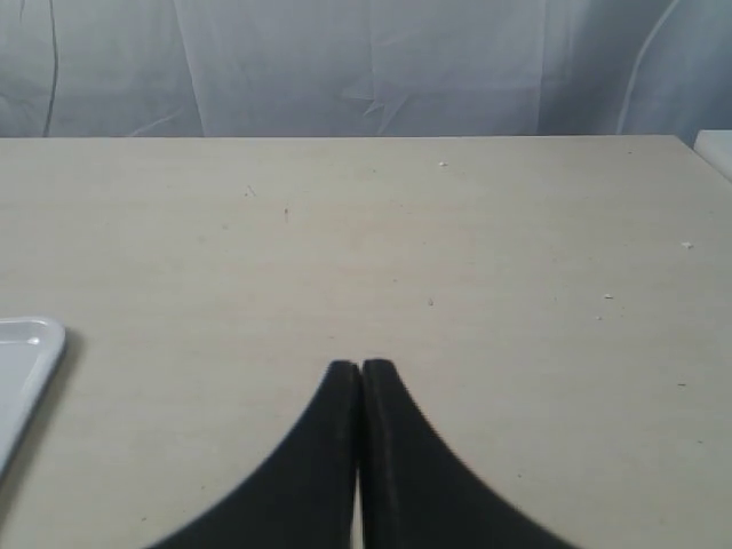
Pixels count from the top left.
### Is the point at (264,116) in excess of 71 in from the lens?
no

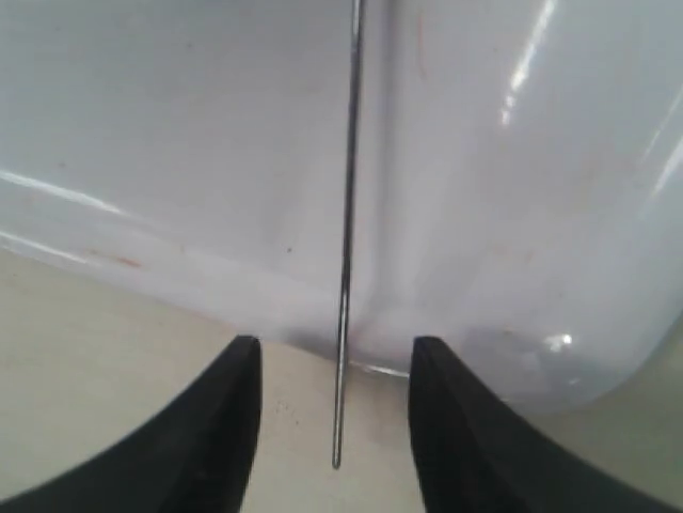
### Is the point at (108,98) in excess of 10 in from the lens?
no

